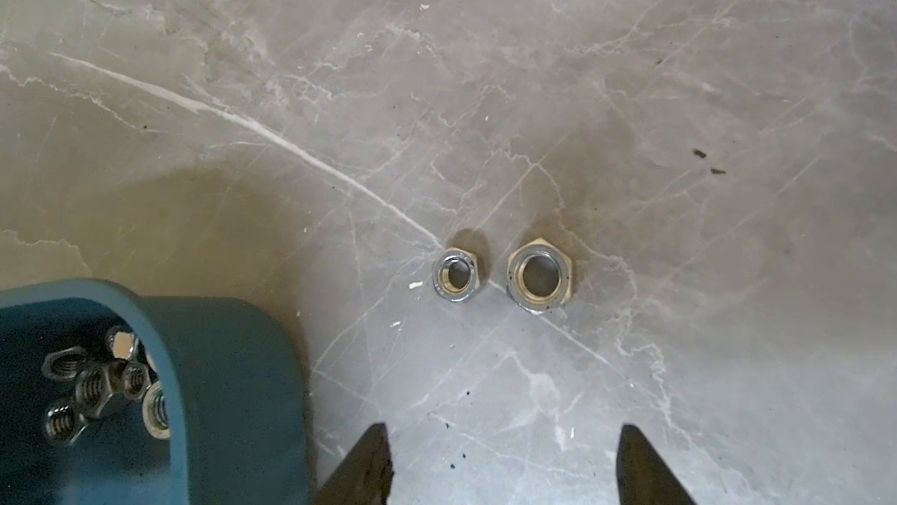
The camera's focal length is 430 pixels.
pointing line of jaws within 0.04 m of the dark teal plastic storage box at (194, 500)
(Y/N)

N

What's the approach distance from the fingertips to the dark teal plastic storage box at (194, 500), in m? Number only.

0.011

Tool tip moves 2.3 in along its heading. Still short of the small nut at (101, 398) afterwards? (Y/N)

Y

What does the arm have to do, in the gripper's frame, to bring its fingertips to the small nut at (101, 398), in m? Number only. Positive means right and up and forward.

(-0.185, -0.078, 0.077)

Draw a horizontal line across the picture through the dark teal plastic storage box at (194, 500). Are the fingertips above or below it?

above

